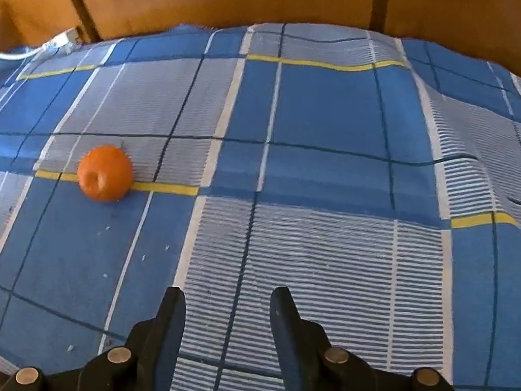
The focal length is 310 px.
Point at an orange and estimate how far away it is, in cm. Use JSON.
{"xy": [105, 170], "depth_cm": 20.3}
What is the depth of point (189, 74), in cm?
28.3
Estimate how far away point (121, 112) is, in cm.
27.4
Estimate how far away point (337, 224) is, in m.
0.192
